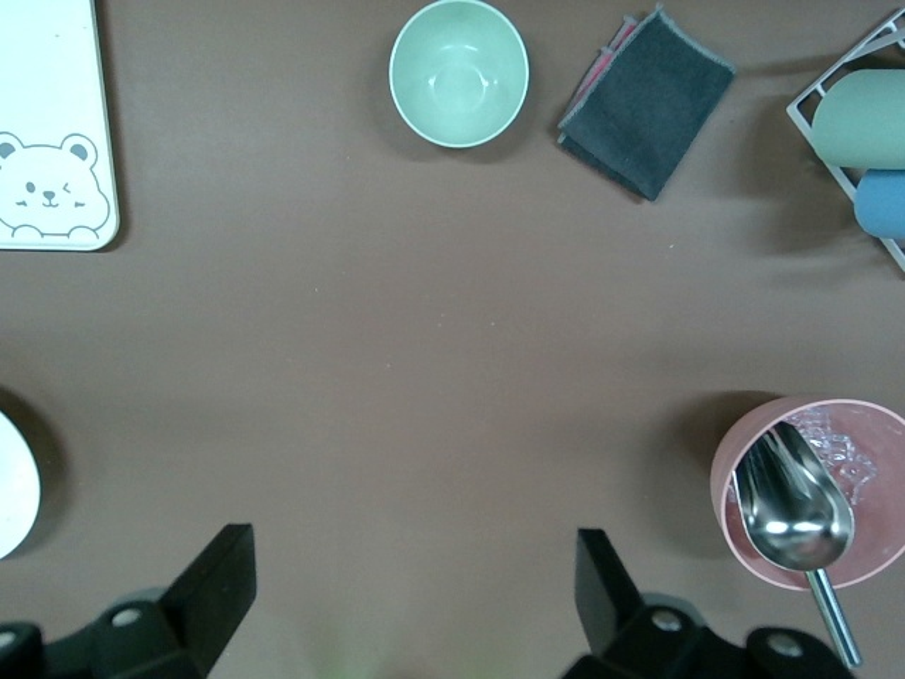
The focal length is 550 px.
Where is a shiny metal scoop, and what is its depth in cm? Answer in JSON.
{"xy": [796, 512], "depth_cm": 52.4}
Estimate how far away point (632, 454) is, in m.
0.591
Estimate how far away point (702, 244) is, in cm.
54.5
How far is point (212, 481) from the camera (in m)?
0.603
